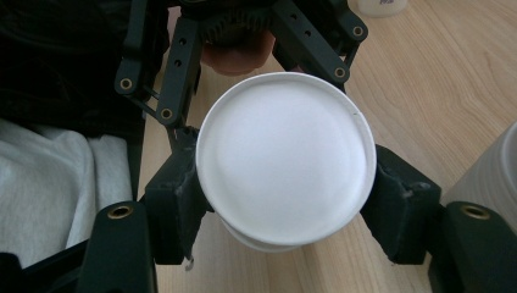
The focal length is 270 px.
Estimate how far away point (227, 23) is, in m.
0.132
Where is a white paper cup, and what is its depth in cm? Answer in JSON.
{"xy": [285, 161], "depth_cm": 8.0}
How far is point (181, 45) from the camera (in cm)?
12.3
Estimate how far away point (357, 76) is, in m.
0.265
